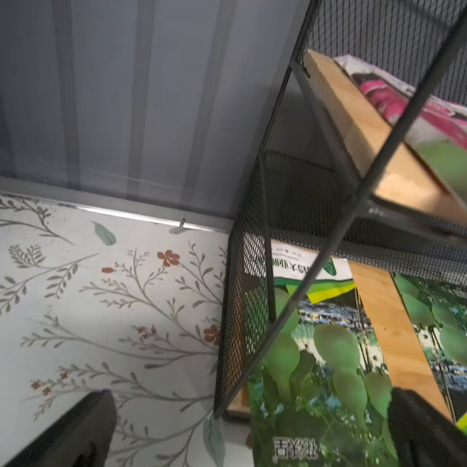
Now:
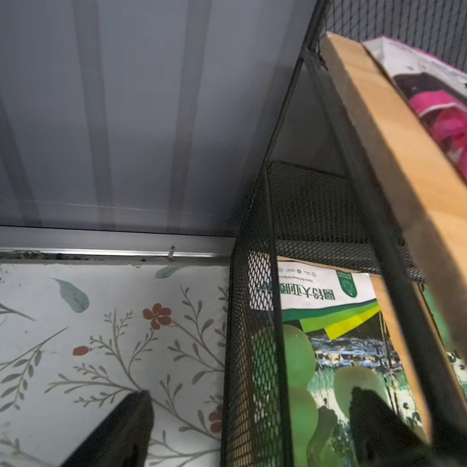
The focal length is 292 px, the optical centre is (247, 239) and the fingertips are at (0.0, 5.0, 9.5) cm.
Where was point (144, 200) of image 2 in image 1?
[165, 178]
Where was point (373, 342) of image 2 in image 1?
[348, 309]
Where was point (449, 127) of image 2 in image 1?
[381, 96]
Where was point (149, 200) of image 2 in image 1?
[169, 178]
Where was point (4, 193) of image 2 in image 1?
[58, 159]
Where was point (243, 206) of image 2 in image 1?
[244, 194]
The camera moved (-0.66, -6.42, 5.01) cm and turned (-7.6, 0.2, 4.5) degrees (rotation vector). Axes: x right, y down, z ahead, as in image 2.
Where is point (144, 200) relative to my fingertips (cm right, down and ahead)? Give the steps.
In image 1: (165, 178)
Lens distortion: small
Without the rotation = (165, 178) rotated by (7.6, -0.2, -4.5) degrees = (155, 143)
Shift in y = 143 - 200 = -57 px
Pixels from centre = 143 - 239 = -96 px
Depth = (focal length * move down - pixels from centre * move ahead) / shift = (292 * (-6.42) - (-96) * 5.01) / (-57) = (-1874.64 - (-480.96)) / (-57) = -1393.68 / (-57) = 24.5 cm
Right of the camera ~ -8.5 cm
Down from the camera ~ -3.1 cm
Offset = (right, down, depth) - fingertips = (-8.5, -3.1, 24.5) - (0.0, 5.0, 9.5) = (-8.5, -8.1, 15.0) cm
Between the fingers? no
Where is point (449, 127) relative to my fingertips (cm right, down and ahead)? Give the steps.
In image 1: (381, 96)
Lens distortion: small, but non-square pixels can throw off triangulation
Estimated depth ~ 10.6 cm
Right of the camera ~ 7.4 cm
Down from the camera ~ -3.8 cm
Offset = (right, down, depth) - fingertips = (7.4, -3.8, 10.6) - (0.0, 5.0, 9.5) = (7.4, -8.8, 1.1) cm
Between the fingers? no
